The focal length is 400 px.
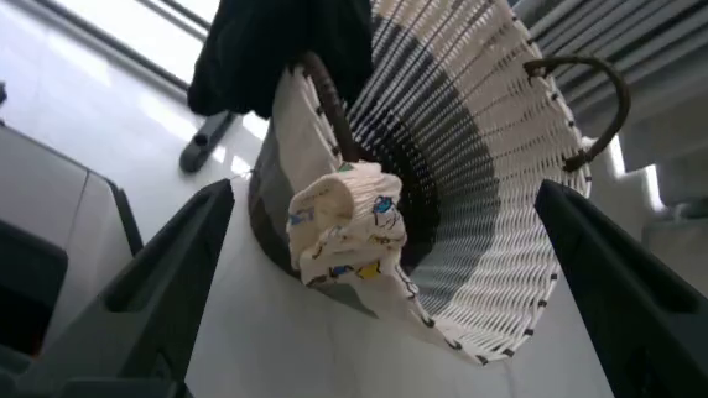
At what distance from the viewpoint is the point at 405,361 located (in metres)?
0.839

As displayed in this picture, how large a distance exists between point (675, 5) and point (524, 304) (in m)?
0.763

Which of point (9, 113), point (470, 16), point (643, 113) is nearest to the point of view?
point (470, 16)

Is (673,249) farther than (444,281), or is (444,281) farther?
(673,249)

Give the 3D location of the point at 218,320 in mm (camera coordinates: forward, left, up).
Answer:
(735, 250, -225)

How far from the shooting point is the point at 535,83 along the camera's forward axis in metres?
0.525

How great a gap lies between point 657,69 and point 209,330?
1120 mm

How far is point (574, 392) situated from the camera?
0.976 metres

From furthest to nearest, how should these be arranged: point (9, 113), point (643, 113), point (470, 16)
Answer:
1. point (643, 113)
2. point (9, 113)
3. point (470, 16)

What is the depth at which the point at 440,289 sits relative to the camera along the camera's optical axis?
59.2 centimetres

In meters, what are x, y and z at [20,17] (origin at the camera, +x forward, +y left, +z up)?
(0.713, 0.604, 0.328)

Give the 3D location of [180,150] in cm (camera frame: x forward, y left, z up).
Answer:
(77.9, 34.0, 9.6)

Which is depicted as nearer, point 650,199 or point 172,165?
point 172,165

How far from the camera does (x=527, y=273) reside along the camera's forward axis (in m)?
0.473

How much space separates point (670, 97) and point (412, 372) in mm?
906

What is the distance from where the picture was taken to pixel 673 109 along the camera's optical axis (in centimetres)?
100.9

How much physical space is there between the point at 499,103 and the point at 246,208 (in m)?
0.502

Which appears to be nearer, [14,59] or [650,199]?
[14,59]

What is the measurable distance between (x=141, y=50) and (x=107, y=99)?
124 mm

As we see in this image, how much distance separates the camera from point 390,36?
0.632 metres

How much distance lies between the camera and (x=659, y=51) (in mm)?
877

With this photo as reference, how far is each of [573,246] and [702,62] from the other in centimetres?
101.4

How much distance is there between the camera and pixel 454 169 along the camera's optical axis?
70.4 centimetres
